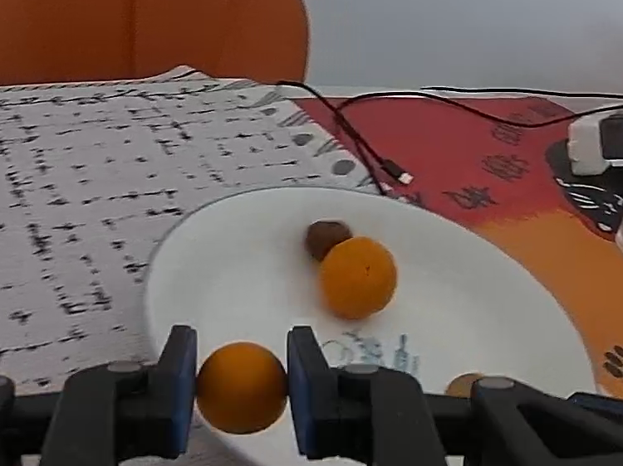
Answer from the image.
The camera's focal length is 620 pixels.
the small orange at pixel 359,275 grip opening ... 37 millimeters
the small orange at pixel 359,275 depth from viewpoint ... 286 millimeters
